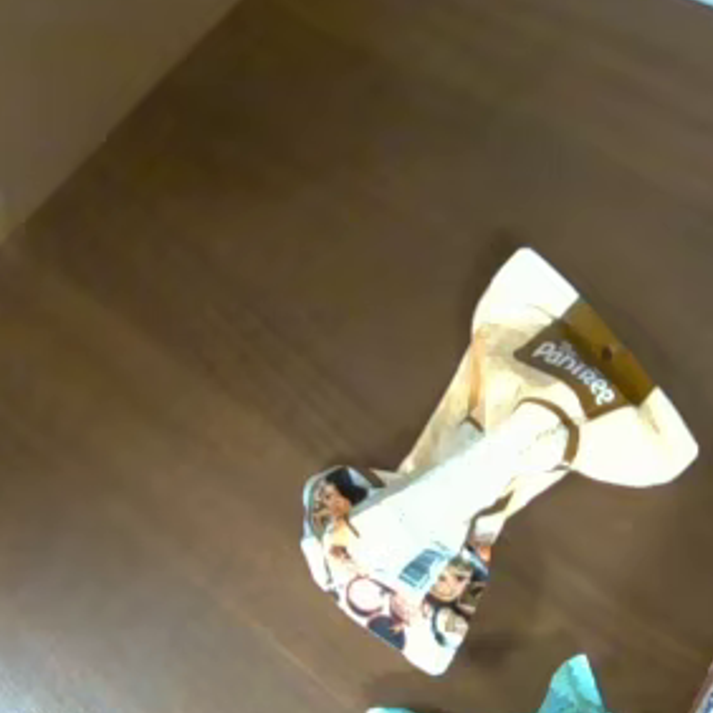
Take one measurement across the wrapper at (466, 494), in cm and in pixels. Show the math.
Actual span ≈ 20.9 cm
Endpoints: (347, 615), (618, 343)
Span in the image = sqrt((618 - 347)^2 + (615 - 343)^2) = 384 px
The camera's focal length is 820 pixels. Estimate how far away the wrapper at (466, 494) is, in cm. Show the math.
Distance from the camera = focal length * actual span / span in the image = 820 * 20.9 / 384 = 44.6 cm
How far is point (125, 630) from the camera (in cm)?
46.6
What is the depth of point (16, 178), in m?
0.576
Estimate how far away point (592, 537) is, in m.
0.444
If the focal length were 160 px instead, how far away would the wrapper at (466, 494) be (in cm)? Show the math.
Distance from the camera = focal length * actual span / span in the image = 160 * 20.9 / 384 = 8.7 cm
